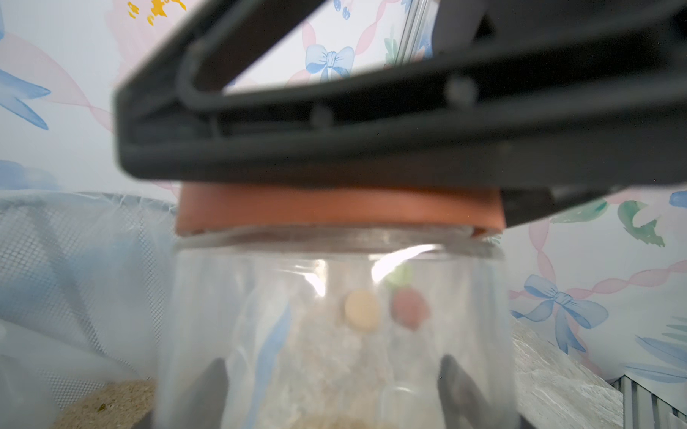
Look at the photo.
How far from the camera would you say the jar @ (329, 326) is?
4.8 cm
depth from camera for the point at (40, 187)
34.4 cm
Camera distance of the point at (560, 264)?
57.6 cm
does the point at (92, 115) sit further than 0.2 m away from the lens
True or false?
true
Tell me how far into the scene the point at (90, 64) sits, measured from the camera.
33.2 cm
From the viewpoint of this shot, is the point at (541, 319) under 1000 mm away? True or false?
true
